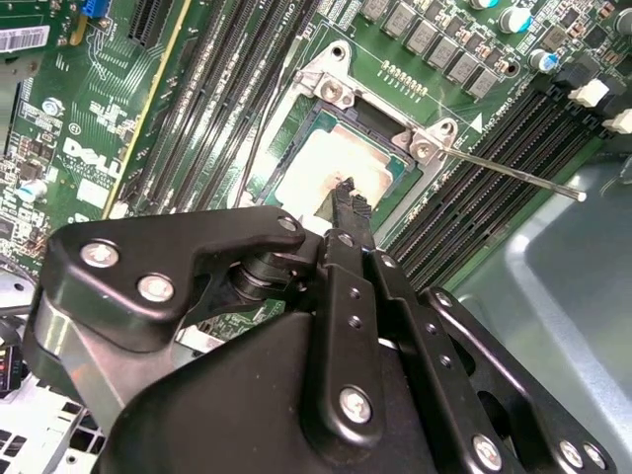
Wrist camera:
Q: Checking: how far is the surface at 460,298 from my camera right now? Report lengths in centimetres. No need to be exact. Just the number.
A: 21
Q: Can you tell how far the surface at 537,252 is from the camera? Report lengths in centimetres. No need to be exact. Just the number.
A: 18
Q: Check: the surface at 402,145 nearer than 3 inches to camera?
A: no
